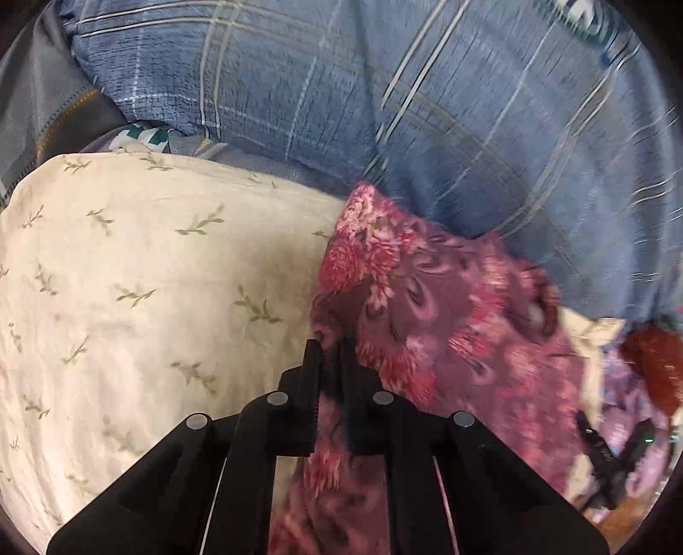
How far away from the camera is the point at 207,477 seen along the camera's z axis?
1.97 inches

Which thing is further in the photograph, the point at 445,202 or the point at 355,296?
the point at 445,202

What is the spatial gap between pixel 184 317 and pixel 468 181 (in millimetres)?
208

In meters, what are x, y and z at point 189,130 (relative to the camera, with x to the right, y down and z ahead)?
(-0.104, -0.111, 0.152)

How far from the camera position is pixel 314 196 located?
0.519ft

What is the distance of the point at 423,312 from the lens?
0.425ft

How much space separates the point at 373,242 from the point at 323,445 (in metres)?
0.099

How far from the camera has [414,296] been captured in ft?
0.429

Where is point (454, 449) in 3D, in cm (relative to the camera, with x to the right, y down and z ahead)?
(3.4, 4.6, 5.4)

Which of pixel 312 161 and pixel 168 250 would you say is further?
pixel 312 161

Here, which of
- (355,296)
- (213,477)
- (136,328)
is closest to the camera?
(213,477)

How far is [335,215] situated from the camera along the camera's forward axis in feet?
0.515

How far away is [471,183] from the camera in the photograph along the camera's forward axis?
175 millimetres

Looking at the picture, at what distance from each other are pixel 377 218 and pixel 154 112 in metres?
0.184

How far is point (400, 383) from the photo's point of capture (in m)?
0.114

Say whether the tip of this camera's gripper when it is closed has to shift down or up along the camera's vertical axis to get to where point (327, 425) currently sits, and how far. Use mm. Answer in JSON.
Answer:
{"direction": "down", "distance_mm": 21}

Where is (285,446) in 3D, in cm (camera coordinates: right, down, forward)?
(-1.2, 4.7, 6.3)

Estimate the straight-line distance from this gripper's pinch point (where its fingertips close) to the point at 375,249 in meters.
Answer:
0.057

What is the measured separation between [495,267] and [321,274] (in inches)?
5.11

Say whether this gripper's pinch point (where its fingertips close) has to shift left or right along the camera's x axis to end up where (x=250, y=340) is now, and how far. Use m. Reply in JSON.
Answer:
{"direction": "left", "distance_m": 0.034}

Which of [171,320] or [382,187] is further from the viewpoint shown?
[382,187]

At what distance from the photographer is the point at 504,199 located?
0.591 feet

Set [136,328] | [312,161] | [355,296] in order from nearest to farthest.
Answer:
[136,328] → [355,296] → [312,161]

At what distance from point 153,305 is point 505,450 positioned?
137mm

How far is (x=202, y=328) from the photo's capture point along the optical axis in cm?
10.0

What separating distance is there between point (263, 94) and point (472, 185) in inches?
6.59

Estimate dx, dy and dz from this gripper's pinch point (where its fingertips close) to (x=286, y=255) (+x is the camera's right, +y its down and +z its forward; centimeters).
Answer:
(-2.2, -4.8, 0.2)
